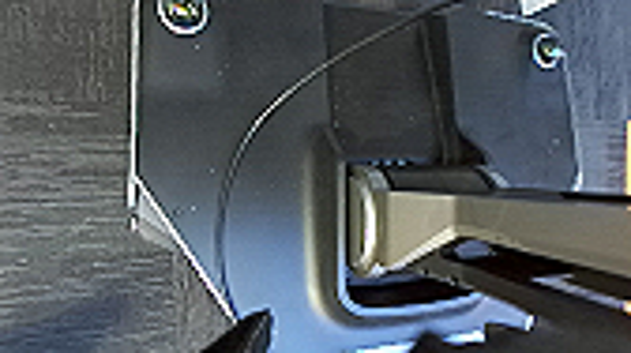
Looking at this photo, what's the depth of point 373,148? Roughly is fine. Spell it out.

four hundred sixty-six millimetres

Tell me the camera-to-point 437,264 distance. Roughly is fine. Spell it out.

two hundred seventy-nine millimetres

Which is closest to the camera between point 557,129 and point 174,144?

point 174,144

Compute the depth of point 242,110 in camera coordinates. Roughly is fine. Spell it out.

three hundred ninety-six millimetres

